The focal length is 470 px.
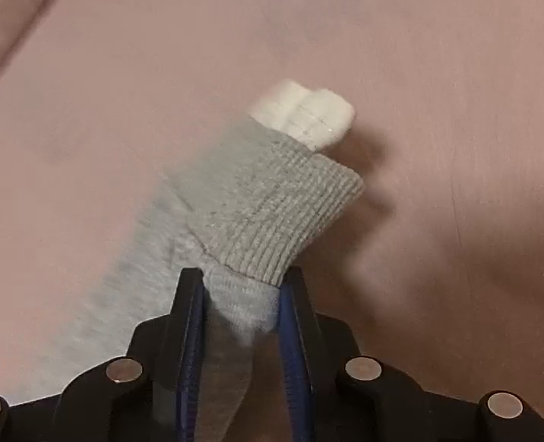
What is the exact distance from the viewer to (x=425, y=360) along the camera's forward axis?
13.4cm

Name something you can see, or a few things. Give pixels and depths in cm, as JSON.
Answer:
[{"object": "white inner cuff", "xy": [305, 104], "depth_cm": 16.2}]

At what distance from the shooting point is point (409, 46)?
0.583 ft

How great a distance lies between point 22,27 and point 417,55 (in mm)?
413

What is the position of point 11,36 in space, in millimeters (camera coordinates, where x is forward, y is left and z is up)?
(402, 268, 184)

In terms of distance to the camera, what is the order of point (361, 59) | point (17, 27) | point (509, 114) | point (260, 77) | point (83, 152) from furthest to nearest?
point (17, 27) > point (83, 152) > point (260, 77) > point (361, 59) > point (509, 114)

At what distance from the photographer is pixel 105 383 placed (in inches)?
2.99

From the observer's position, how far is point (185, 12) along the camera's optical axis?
0.888 feet

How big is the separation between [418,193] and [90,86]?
23.7 cm

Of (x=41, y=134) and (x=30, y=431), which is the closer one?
(x=30, y=431)

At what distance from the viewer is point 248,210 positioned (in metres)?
0.145

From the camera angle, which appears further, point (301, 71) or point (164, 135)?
point (164, 135)

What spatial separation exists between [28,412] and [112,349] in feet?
0.303

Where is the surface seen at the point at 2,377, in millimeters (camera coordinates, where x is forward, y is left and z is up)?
(232, 153, -96)

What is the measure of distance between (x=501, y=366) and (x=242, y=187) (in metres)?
0.097

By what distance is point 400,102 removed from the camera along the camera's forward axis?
0.172 m

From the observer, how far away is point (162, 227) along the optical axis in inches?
6.03

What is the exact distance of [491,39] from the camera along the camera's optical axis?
0.160 metres
